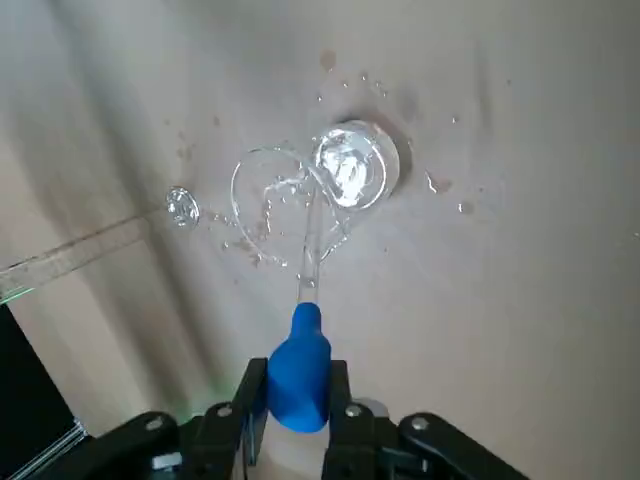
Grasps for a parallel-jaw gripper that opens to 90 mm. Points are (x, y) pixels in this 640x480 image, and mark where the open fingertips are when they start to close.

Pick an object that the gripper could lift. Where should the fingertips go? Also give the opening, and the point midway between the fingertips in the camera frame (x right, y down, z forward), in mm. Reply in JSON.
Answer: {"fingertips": [[334, 121], [376, 210]], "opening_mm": 89, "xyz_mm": [31, -68, 351]}

